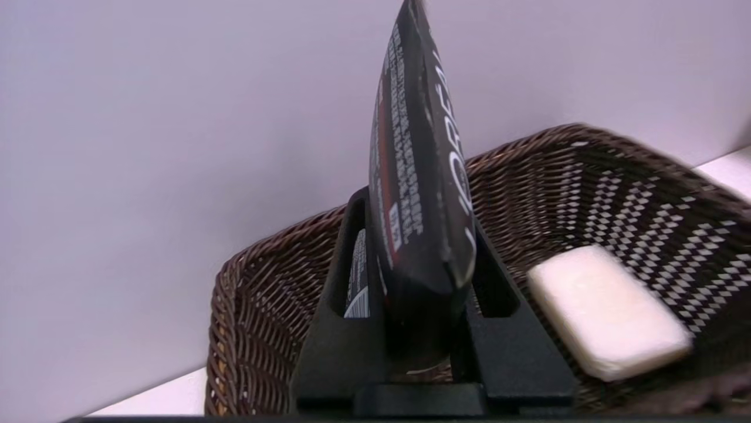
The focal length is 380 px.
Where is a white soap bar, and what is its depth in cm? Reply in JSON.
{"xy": [606, 312], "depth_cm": 23.8}
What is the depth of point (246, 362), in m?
0.209
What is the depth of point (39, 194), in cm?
21.2
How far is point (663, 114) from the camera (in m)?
0.314
